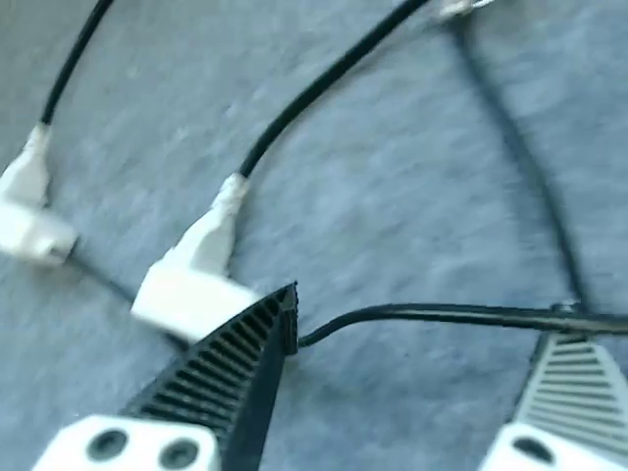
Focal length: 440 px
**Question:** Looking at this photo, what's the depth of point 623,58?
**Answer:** 11.9 cm

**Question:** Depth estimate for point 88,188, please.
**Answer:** 21.0 cm

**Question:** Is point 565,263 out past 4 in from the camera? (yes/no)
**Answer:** Yes

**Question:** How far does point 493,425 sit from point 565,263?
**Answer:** 4.9 cm

